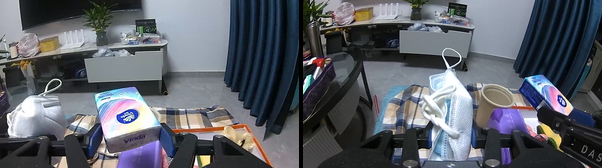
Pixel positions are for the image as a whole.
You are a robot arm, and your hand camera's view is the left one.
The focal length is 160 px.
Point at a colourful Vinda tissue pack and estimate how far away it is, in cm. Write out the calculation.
Location: (126, 118)
Opposite edges: (101, 124), (152, 112)
Size in the image = √((152 − 101)² + (124 − 112)²) = 52 px
True size ≈ 4.5 cm
Depth = focal length × true size ÷ size in the image = 160 × 4.5 ÷ 52 = 13.8 cm
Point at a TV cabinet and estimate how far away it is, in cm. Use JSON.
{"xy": [124, 64], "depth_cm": 125.4}
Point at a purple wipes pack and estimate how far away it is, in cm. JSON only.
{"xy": [139, 157], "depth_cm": 24.8}
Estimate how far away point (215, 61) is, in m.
1.657
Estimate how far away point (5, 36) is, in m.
1.686
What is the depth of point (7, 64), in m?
1.429
